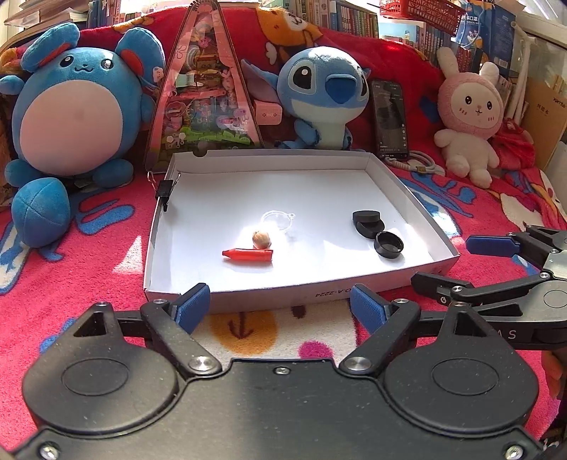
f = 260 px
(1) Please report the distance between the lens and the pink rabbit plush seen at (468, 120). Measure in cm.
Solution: 43.2
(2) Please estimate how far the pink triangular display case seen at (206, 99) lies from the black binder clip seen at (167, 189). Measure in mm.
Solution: 147
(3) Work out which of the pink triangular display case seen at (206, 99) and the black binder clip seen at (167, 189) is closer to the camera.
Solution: black binder clip
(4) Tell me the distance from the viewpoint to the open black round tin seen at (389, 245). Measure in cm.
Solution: 28.2
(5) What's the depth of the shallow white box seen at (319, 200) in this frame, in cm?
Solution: 33.4
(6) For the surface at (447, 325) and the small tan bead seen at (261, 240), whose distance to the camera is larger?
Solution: small tan bead seen at (261, 240)
